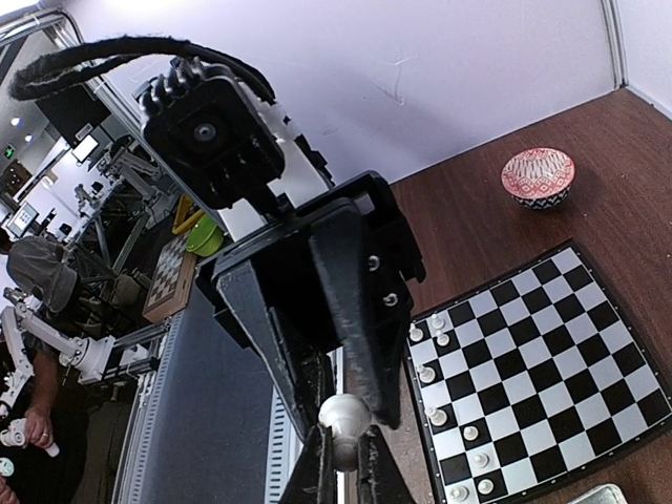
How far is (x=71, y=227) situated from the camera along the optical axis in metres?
2.850

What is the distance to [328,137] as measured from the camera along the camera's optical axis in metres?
0.721

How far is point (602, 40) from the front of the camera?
0.529 m

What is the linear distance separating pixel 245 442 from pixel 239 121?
0.527 meters

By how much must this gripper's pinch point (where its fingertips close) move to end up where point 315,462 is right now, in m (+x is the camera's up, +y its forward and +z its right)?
(0.006, -0.021, -0.008)

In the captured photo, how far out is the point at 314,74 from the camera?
2.056 ft

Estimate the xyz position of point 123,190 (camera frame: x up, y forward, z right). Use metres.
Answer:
(0.669, 3.506, -2.484)

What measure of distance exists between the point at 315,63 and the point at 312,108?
9.6 cm

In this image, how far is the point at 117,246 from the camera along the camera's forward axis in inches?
131.13

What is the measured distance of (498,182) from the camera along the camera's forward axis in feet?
1.893

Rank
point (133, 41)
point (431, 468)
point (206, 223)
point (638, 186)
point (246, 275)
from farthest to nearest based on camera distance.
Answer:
point (206, 223) → point (638, 186) → point (431, 468) → point (246, 275) → point (133, 41)

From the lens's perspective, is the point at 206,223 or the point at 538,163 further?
the point at 206,223

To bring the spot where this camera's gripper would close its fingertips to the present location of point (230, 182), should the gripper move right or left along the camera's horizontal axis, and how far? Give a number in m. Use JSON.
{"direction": "left", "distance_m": 0.042}

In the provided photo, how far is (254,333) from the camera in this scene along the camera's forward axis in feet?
0.395

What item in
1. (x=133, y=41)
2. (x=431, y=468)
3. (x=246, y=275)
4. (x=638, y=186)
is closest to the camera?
(x=133, y=41)

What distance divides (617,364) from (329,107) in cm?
64.7

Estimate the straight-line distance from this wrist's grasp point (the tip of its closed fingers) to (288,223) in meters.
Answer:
0.094

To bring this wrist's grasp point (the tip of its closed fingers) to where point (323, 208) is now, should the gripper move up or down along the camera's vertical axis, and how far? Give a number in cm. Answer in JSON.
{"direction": "up", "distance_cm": 7.1}

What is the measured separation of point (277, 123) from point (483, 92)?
2.147 feet

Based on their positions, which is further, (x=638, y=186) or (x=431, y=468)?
(x=638, y=186)

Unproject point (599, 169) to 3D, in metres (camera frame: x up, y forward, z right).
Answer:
(0.131, 0.471, 0.423)

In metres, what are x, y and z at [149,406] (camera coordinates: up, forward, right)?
(-0.350, 0.661, -0.427)

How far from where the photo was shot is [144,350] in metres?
0.783

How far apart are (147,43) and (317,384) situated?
13.8 centimetres

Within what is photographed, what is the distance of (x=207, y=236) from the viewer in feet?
2.918

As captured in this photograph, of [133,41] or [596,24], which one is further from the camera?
[596,24]

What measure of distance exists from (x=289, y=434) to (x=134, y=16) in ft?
2.591
